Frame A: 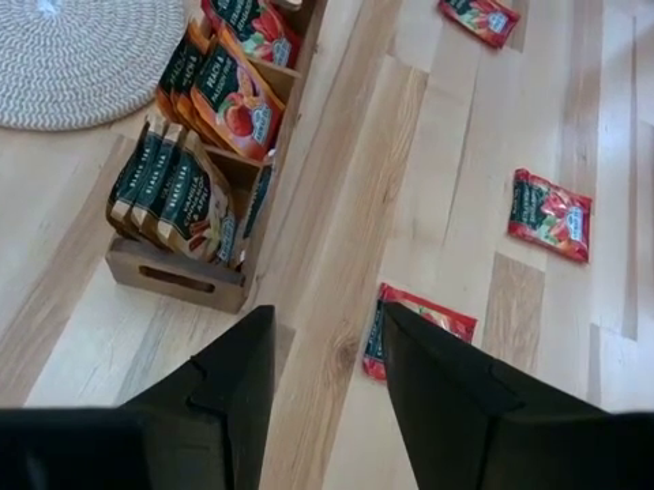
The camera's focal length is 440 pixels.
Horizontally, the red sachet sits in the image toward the right.
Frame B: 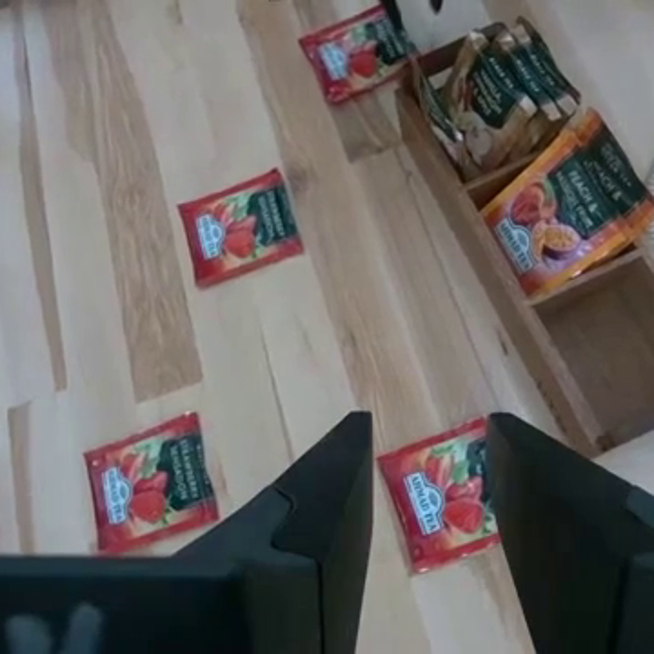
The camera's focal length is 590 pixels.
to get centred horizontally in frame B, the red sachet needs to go left.
